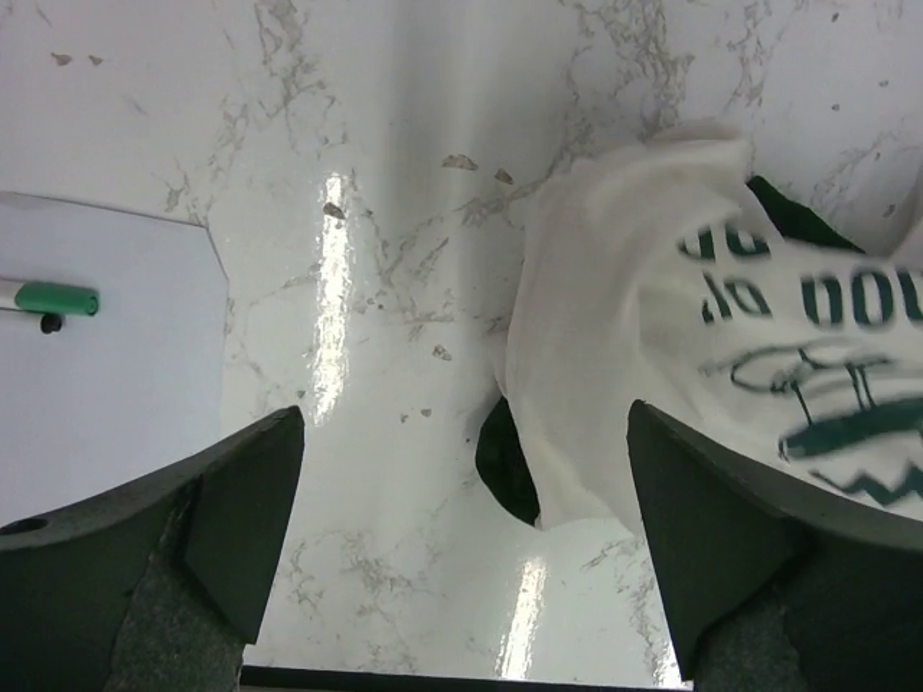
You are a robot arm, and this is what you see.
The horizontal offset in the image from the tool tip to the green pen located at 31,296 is 0.199 m left.
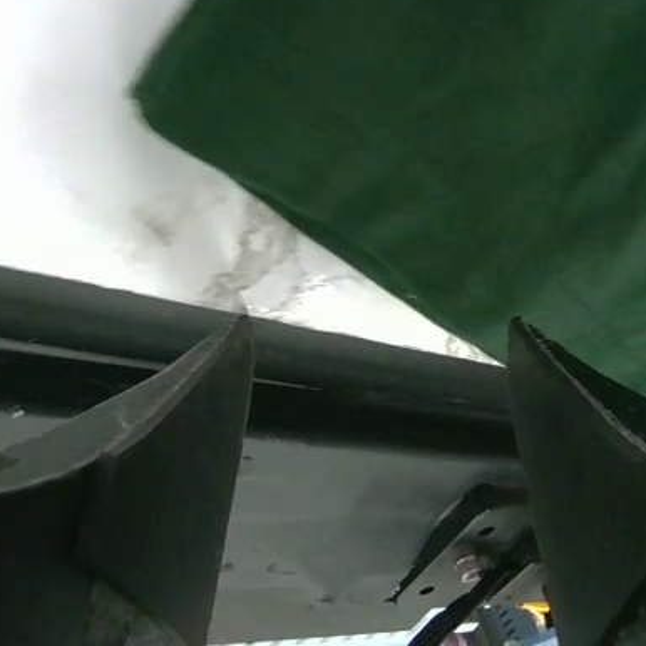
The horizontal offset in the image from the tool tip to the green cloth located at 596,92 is 0.045 m right.
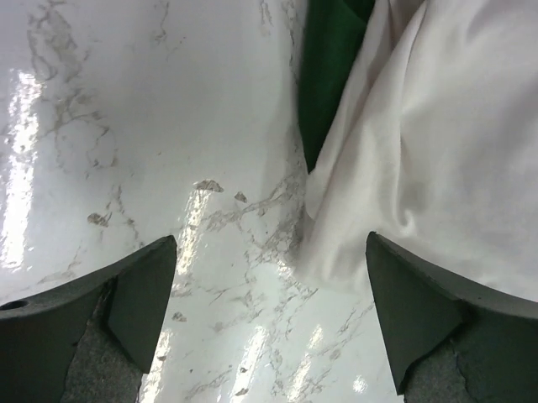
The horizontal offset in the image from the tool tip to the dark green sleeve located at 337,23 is 0.037 m right.
